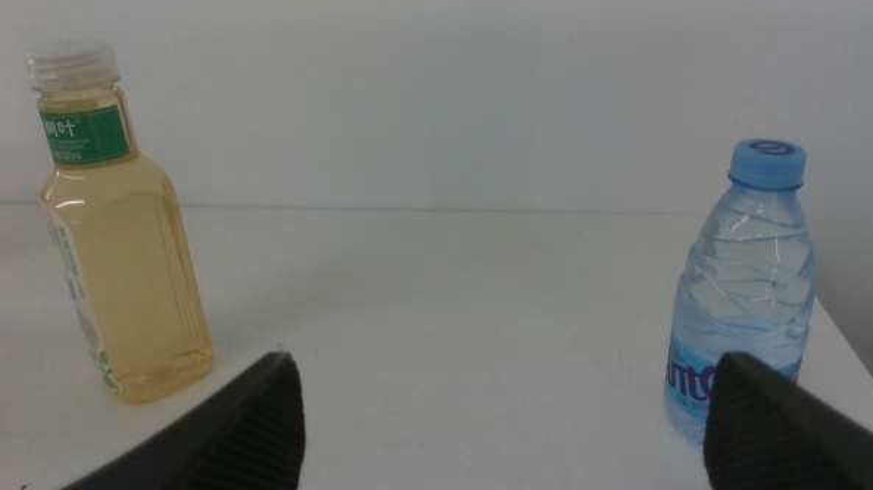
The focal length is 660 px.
> Give me the fingertip distance to the tea bottle at x=111, y=240. Answer in inches.
12.0 inches
